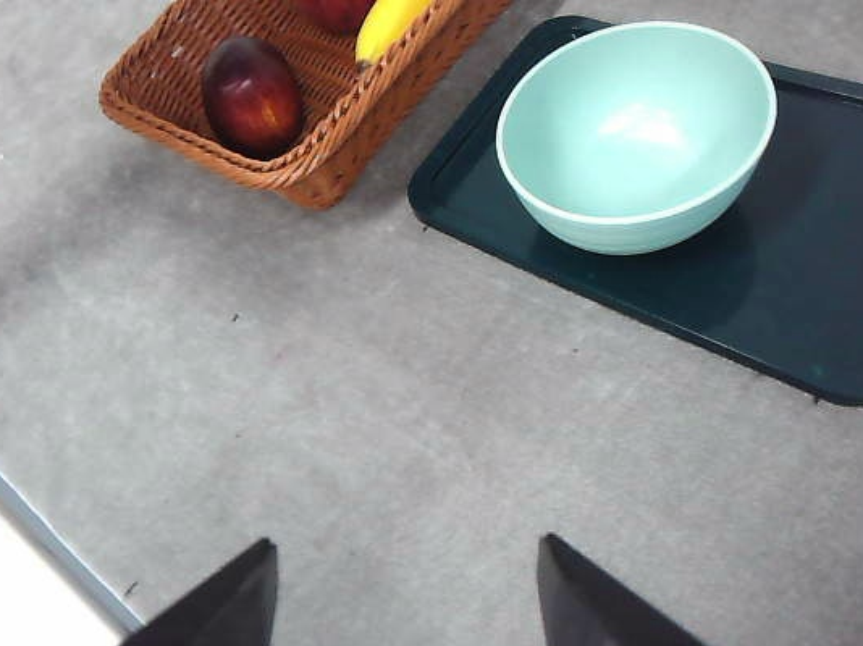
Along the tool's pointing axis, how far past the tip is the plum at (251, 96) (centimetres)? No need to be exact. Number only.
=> 35
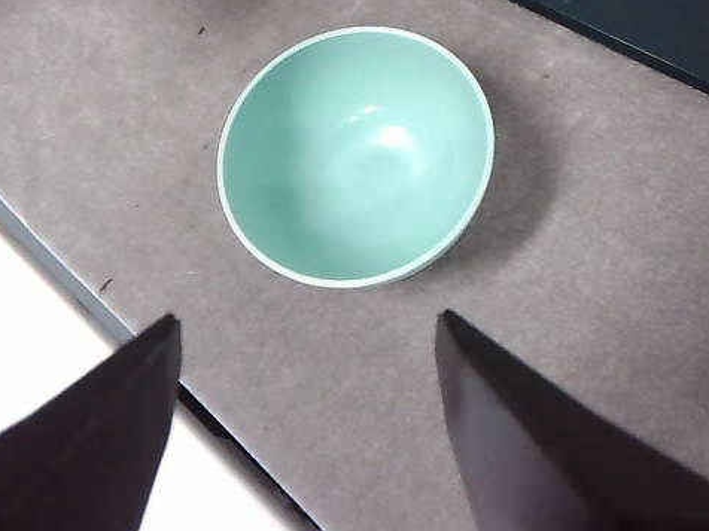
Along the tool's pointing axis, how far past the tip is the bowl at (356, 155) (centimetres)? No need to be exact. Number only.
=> 21
